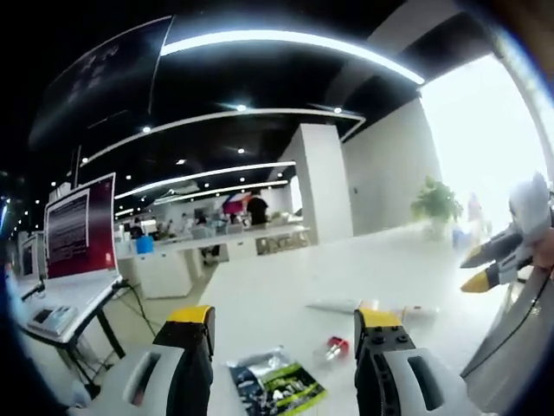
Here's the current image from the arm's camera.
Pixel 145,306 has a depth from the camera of 1898 mm.
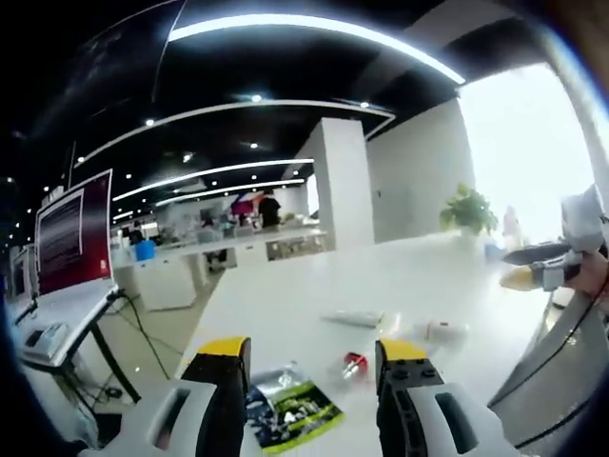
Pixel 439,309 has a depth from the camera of 414 mm.
